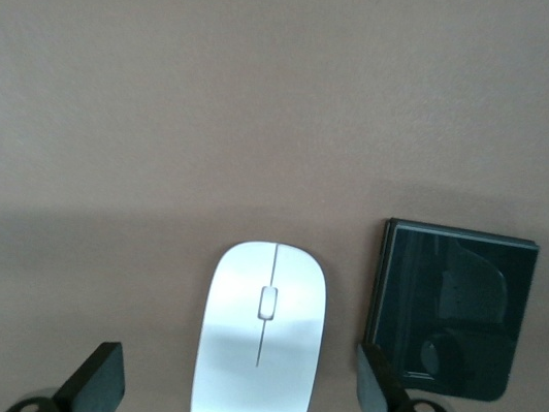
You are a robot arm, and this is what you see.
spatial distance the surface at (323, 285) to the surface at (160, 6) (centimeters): 15.4
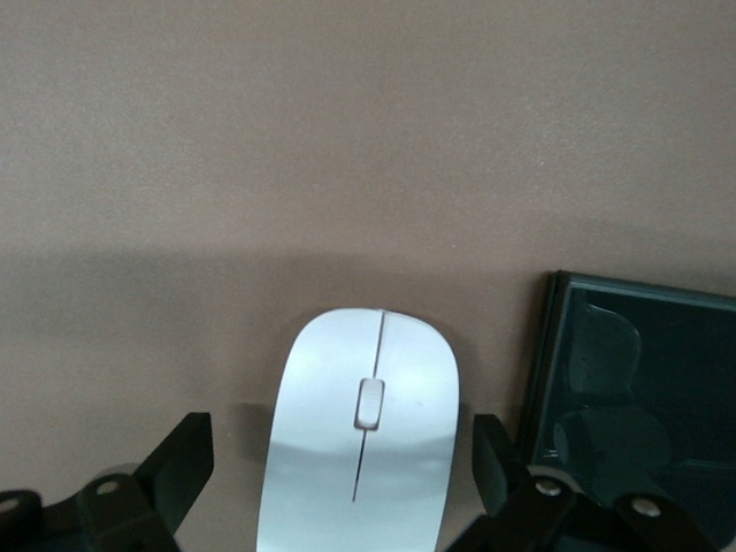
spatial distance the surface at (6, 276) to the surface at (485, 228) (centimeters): 16.3
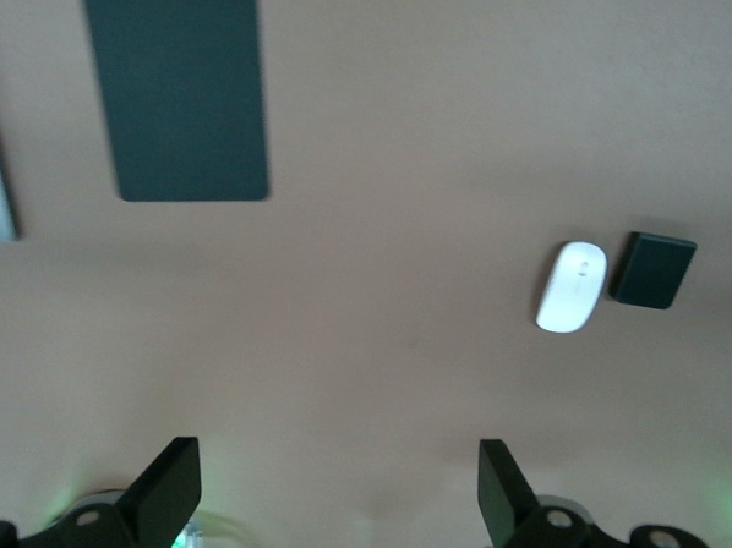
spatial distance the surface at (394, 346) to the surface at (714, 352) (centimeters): 40.8
